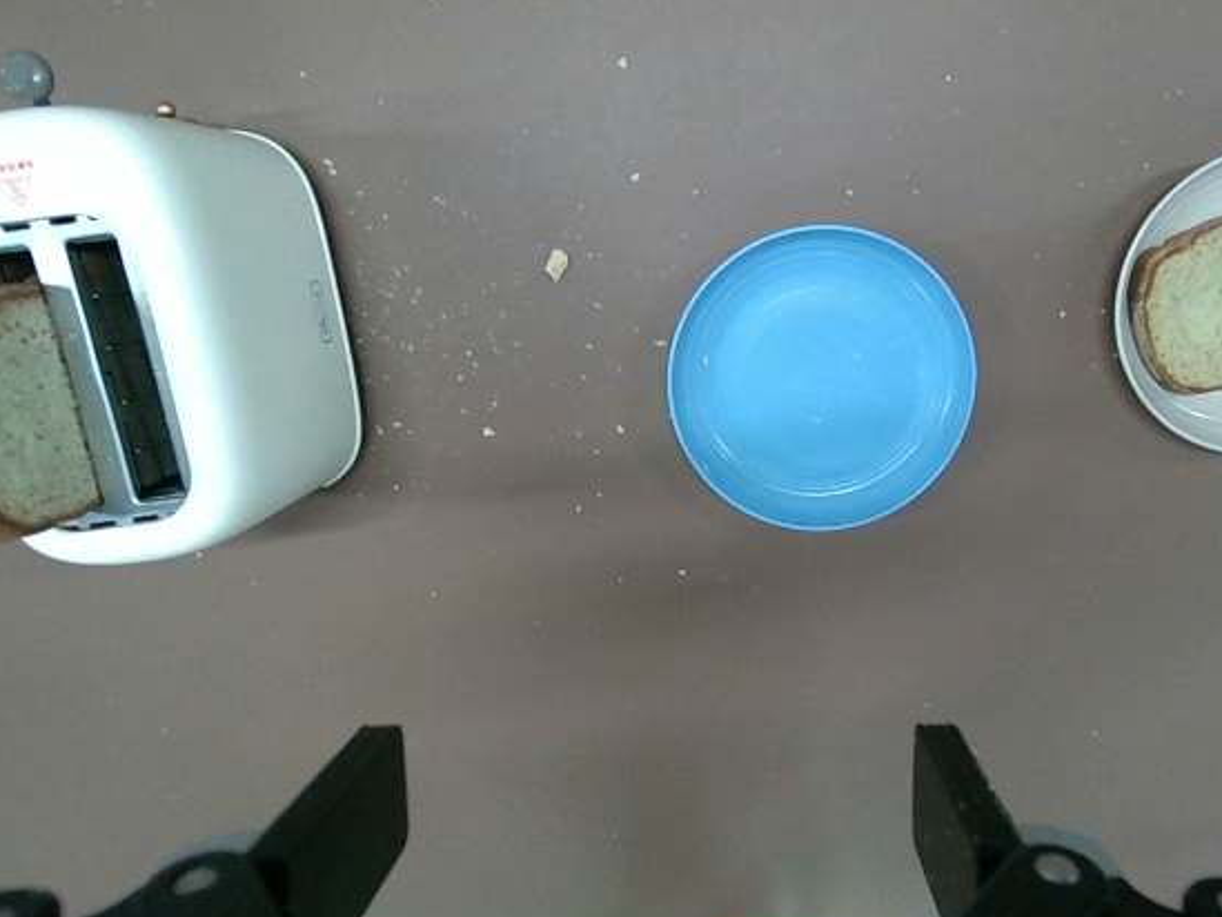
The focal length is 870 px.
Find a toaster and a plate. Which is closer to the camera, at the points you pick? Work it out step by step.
Toaster: pixel (172, 241), depth: about 40.2 cm
Plate: pixel (822, 375), depth: about 57.0 cm
Depths: 40.2 < 57.0
Closer to the camera: toaster
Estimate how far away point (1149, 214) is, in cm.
53.2
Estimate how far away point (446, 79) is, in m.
0.54
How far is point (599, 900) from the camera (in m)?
0.66
